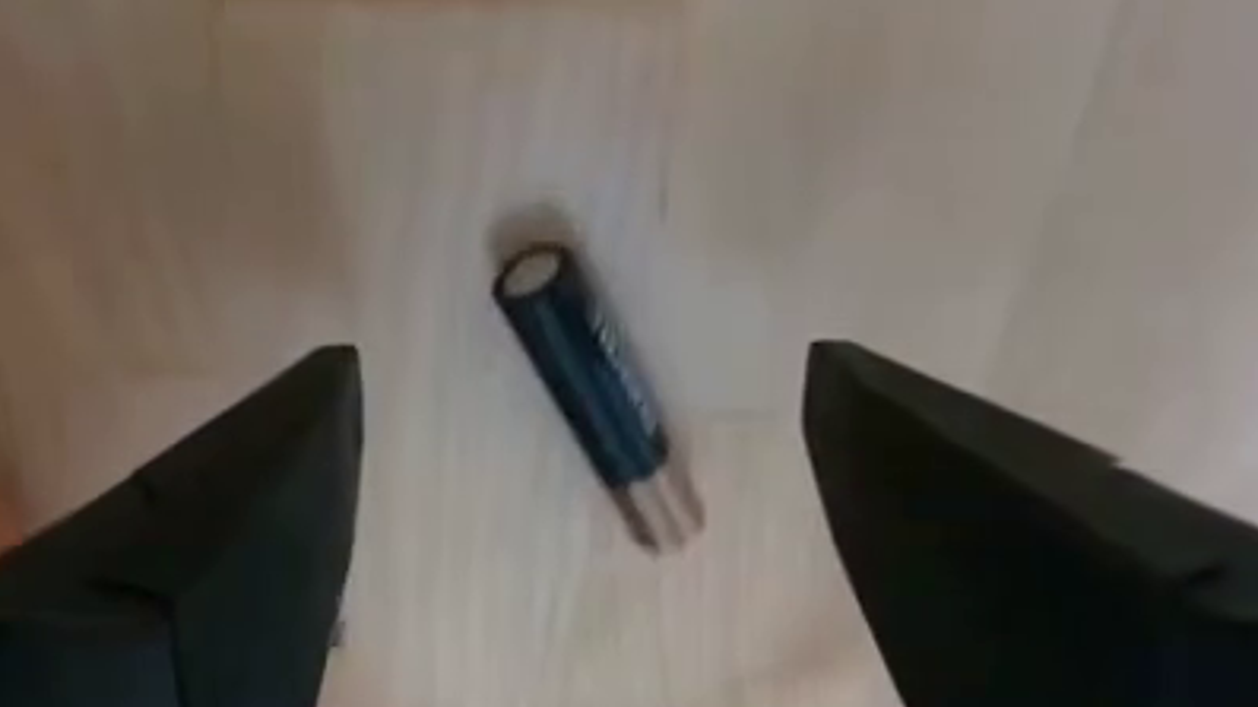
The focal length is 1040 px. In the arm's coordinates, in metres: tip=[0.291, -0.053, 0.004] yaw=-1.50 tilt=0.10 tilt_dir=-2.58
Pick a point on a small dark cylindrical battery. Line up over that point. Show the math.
Small dark cylindrical battery: at (594, 394)
Where the gripper would land: (578, 369)
Offset right in the picture ≈ 0.002 m
Offset up in the picture ≈ -0.003 m
Picture right, in the arm's axes = (cos(yaw), sin(yaw)) = (cos(-1.50), sin(-1.50)) = (0.071, -0.997)
Picture up, in the arm's axes = (-sin(yaw), cos(yaw)) = (0.997, 0.071)
Move = offset right × picture right + offset up × picture up = 0.002 × (0.071, -0.997) + (-0.003) × (0.997, 0.071) = (-0.003, -0.002) m
Target = tip + move = (0.291, -0.053) + (-0.003, -0.002) = (0.288, -0.055) m
Distance to move = √((-0.003)² + (-0.002)²) = 0.004 m
Lined up before moving (within 0.02 m)? 0.004 < 0.02, so yes
